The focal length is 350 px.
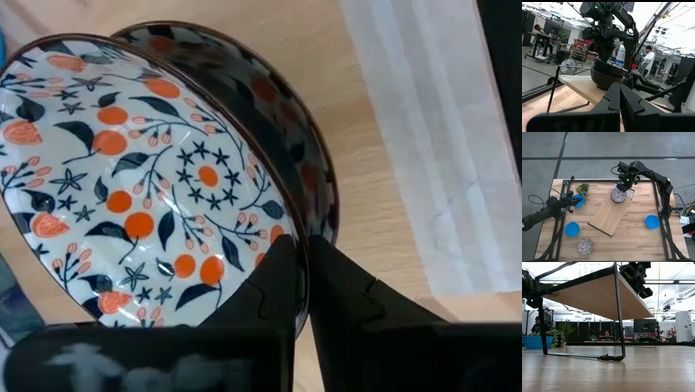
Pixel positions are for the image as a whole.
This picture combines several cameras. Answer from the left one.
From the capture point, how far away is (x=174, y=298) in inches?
6.21

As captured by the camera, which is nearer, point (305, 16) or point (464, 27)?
point (464, 27)

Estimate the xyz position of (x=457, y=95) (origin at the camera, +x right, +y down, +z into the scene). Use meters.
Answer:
(0.077, -0.040, 0.136)

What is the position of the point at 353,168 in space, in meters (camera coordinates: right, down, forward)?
(0.044, -0.013, 0.166)

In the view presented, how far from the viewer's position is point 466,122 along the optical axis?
138 millimetres

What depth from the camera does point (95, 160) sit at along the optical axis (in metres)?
0.16

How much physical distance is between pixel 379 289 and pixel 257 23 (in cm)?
13.6

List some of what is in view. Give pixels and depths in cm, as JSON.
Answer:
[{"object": "white paper strip", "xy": [422, 163], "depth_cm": 15.1}]

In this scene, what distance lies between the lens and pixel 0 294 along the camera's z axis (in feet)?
2.80

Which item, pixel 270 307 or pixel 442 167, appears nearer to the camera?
pixel 270 307

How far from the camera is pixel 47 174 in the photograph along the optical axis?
0.16 meters

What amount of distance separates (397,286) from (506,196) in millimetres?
67

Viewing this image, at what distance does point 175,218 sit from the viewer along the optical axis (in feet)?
0.53

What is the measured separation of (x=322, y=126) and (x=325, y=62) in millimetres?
28

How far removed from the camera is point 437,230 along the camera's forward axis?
0.523ft

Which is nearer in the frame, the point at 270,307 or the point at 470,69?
the point at 270,307

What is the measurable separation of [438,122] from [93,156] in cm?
14.7

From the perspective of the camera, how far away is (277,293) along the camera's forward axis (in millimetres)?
69
